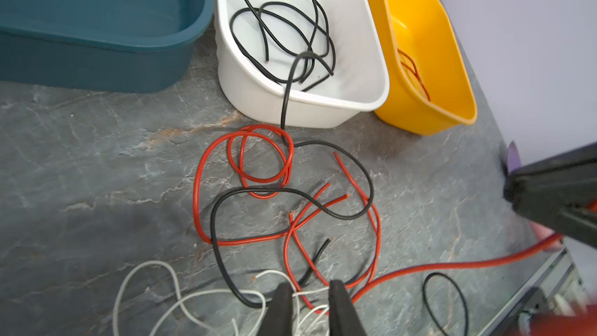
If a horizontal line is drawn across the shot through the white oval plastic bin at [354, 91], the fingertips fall below it.
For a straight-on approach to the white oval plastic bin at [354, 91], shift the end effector 6 cm to the right and 3 cm up.
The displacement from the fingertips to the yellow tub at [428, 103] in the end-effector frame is 14 cm to the right, 2 cm up and 20 cm forward.
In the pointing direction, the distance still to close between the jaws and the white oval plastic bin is 21 cm.
